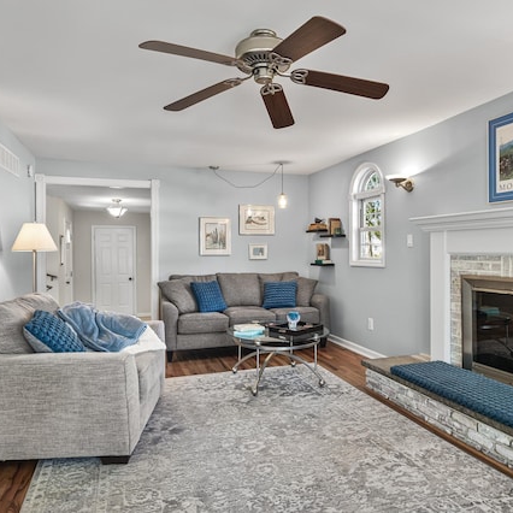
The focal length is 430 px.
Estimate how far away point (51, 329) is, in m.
2.605
